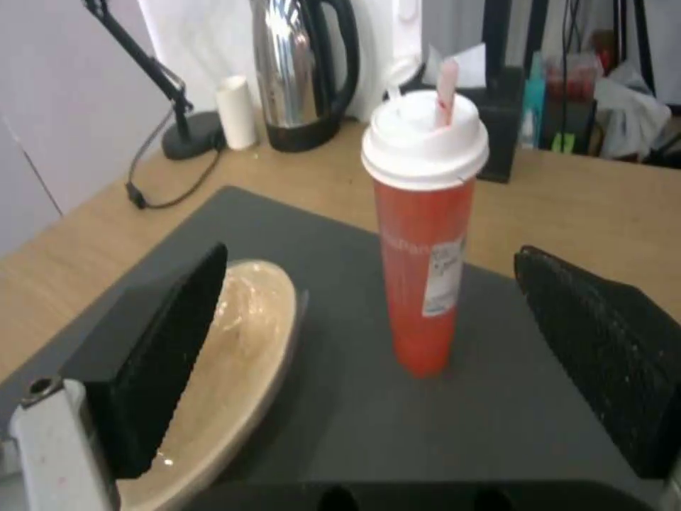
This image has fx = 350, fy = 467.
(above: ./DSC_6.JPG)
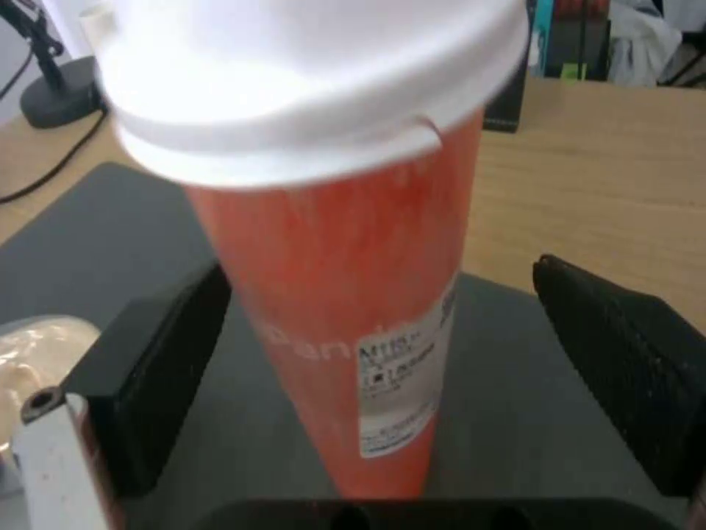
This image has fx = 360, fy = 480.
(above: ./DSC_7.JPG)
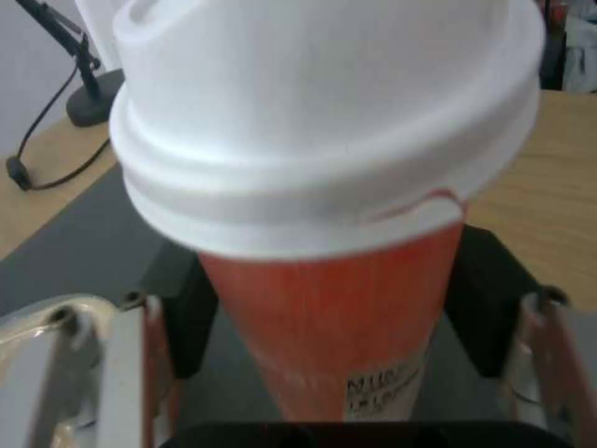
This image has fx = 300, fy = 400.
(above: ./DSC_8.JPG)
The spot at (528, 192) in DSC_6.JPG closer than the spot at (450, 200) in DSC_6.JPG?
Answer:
no
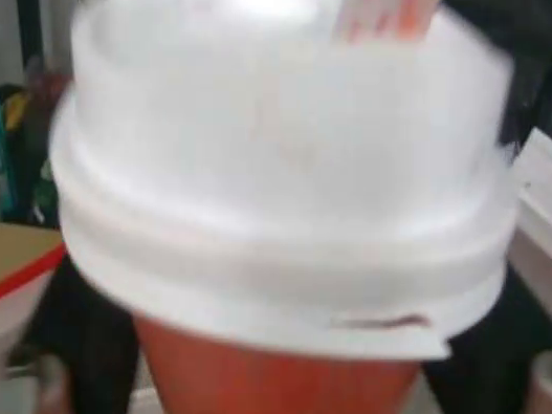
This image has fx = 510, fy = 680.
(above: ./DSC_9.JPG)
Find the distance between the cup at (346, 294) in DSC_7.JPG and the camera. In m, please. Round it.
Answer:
The z-distance from the camera to the cup at (346, 294) in DSC_7.JPG is 0.08 meters.
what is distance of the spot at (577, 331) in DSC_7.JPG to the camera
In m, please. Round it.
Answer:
Measured from the camera, the spot at (577, 331) in DSC_7.JPG is 0.10 meters away.
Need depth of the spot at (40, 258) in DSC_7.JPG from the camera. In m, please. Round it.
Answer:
Along the camera's viewing axis, the spot at (40, 258) in DSC_7.JPG is 0.33 meters out.
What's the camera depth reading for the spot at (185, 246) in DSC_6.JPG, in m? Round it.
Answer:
The range from the camera to the spot at (185, 246) in DSC_6.JPG is 0.52 meters.
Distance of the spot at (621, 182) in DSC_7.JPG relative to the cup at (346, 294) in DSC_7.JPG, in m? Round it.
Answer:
distance from the cup at (346, 294) in DSC_7.JPG to the spot at (621, 182) in DSC_7.JPG is roughly 0.31 meters
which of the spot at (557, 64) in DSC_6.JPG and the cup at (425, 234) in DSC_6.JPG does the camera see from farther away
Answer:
Ranking the spot at (557, 64) in DSC_6.JPG and the cup at (425, 234) in DSC_6.JPG by depth, the farther comes out as the spot at (557, 64) in DSC_6.JPG.
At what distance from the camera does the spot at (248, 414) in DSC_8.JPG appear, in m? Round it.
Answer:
Relative to the camera, the spot at (248, 414) in DSC_8.JPG sits at a depth of 0.19 meters.
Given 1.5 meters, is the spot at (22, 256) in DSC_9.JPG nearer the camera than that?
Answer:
yes
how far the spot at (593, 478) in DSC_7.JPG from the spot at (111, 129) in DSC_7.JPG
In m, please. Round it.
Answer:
Between the spot at (593, 478) in DSC_7.JPG and the spot at (111, 129) in DSC_7.JPG, the distance is 0.58 meters.
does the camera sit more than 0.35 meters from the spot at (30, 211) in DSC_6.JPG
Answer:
yes
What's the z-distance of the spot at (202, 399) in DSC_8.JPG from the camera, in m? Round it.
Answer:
The estimated depth of the spot at (202, 399) in DSC_8.JPG from the camera is 0.21 meters.
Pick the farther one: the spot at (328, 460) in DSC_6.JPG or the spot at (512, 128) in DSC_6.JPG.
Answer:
As for the spot at (328, 460) in DSC_6.JPG and the spot at (512, 128) in DSC_6.JPG, the farther away is the spot at (512, 128) in DSC_6.JPG.
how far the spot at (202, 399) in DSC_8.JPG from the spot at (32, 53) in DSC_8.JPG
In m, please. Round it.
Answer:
The spot at (202, 399) in DSC_8.JPG and the spot at (32, 53) in DSC_8.JPG sit about 0.95 meters from each other.
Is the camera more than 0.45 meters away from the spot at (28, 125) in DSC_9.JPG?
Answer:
yes
